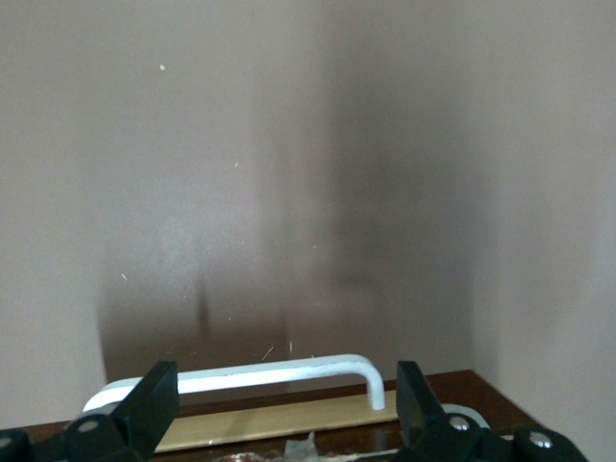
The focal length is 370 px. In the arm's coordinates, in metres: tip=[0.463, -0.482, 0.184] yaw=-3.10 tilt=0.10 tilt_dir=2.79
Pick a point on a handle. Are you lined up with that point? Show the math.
Handle: at (279, 375)
Where the gripper would land: (281, 275)
Offset right in the image ≈ -0.004 m
Offset up in the image ≈ -0.024 m
Image right, in the arm's axes = (cos(yaw), sin(yaw)) = (cos(-3.10), sin(-3.10)) = (-0.999, -0.042)
Image up, in the arm's axes = (-sin(yaw), cos(yaw)) = (0.042, -0.999)
Move = offset right × image right + offset up × image up = -0.004 × (-0.999, -0.042) + (-0.024) × (0.042, -0.999) = (0.003, 0.024) m
Goal = tip + move = (0.463, -0.482) + (0.003, 0.024) = (0.466, -0.458) m
Distance to move = √(0.003² + 0.024²) = 0.024 m
Lined up (within 0.02 m)? 0.024 ≥ 0.02, so no
